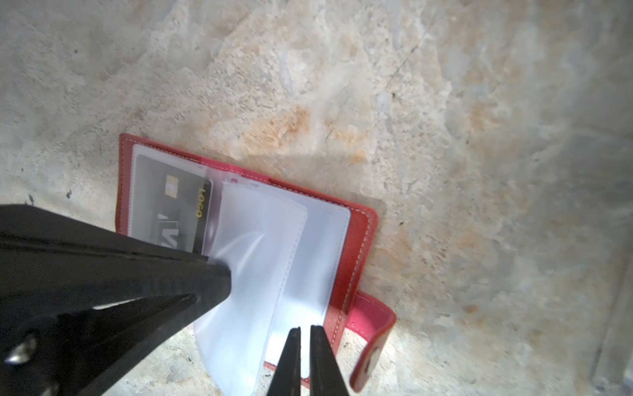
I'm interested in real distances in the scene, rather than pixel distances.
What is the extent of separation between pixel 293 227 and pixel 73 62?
18.1 cm

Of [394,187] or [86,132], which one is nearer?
[394,187]

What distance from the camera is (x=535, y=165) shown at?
0.089 metres

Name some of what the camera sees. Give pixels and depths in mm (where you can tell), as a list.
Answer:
- black card [178,209]: 141 mm
- red card holder [359,240]: 113 mm
- raised clear sleeve [260,247]

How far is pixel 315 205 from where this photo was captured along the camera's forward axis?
116 mm

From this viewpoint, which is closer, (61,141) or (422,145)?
(422,145)

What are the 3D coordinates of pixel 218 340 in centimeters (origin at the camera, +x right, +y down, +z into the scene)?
(-5.7, 7.7, 14.6)

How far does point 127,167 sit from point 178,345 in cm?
12.2

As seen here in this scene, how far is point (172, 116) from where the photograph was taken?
5.23 inches

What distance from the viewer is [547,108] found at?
8.5 cm

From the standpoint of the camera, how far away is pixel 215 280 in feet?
0.406

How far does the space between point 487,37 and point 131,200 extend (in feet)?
0.682

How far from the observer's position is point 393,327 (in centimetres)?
11.4

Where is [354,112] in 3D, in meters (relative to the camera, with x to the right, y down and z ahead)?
(0.023, -0.044, 0.104)

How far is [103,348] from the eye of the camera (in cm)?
9.7

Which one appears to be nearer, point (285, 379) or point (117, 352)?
point (285, 379)

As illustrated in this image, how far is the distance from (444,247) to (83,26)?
0.243 metres

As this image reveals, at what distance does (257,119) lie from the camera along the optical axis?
118 millimetres
